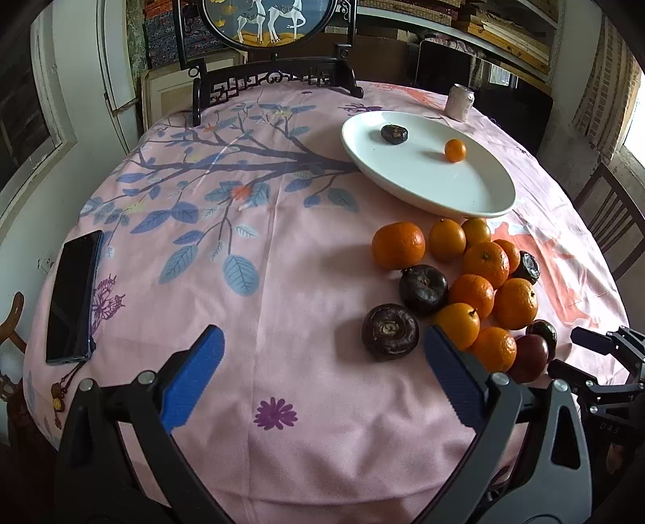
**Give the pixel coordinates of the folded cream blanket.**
There isn't a folded cream blanket in this view.

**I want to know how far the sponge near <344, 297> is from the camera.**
I can't tell, because I don't see any sponge.

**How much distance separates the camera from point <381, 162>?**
I'd say 29.5 centimetres.

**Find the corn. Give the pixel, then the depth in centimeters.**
I can't spot any corn.

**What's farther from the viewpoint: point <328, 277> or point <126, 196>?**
Looks like point <126, 196>.

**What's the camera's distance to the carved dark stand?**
I'd estimate 45.3 centimetres.

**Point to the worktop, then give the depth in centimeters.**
<282, 262>, 20.3 centimetres

